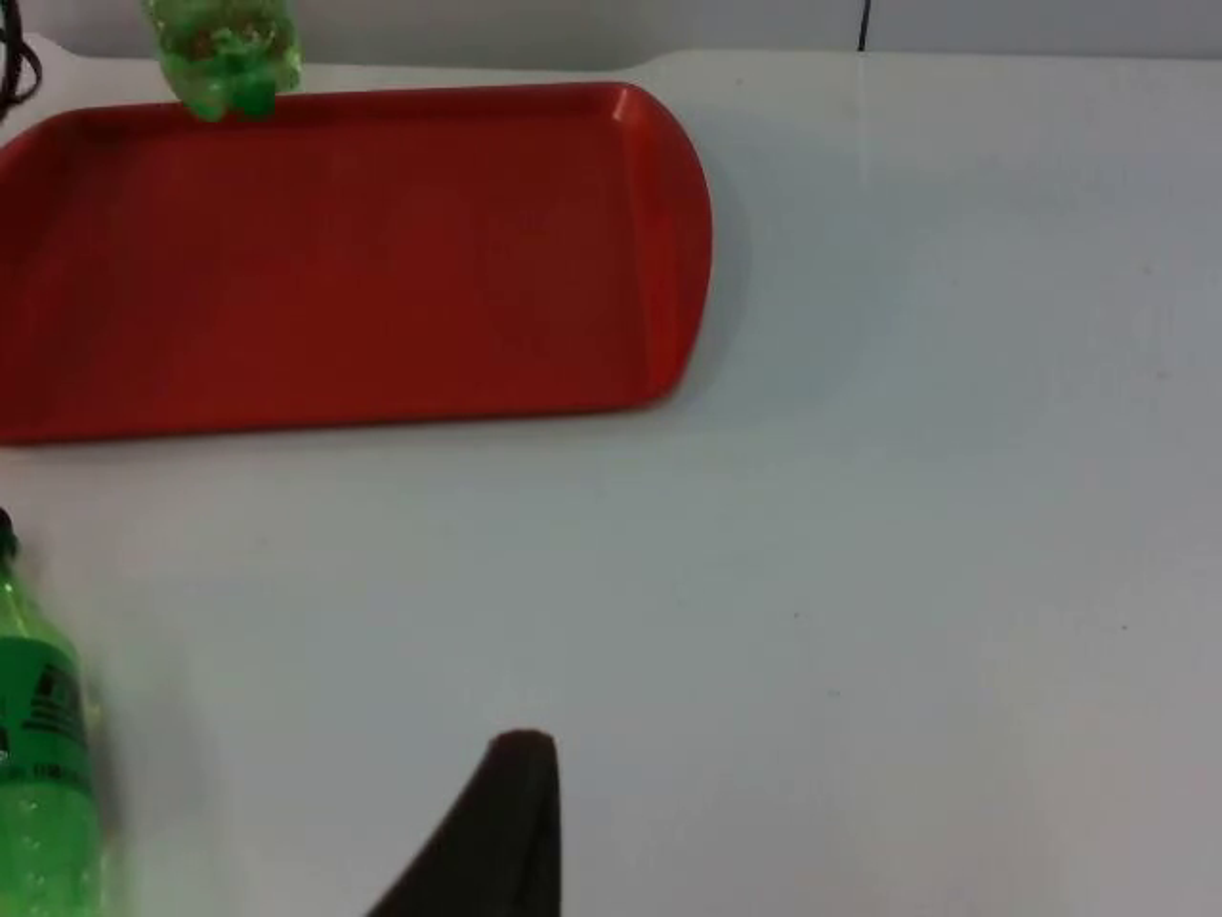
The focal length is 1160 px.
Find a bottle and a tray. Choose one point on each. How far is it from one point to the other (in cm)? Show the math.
Bottle: at (226, 52), depth ~ 53.5 cm
Tray: at (434, 253), depth ~ 60.5 cm
Gap across the image ~ 11.3 cm
Depth gap = 60.5 - 53.5 = 7.0 cm
Straight-line distance = sqrt(gap across the image**2 + depth gap**2) = sqrt(11.3**2 + 7.0**2) = 13.3 cm
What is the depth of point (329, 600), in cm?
47.1
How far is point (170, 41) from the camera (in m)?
0.535
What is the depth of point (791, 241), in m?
0.605
